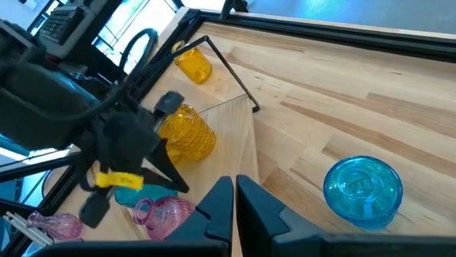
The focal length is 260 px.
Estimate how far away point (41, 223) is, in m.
0.566
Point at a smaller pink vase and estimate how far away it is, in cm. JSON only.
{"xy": [62, 225], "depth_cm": 58.3}
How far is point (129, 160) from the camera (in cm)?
26.7
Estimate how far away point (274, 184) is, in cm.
39.4
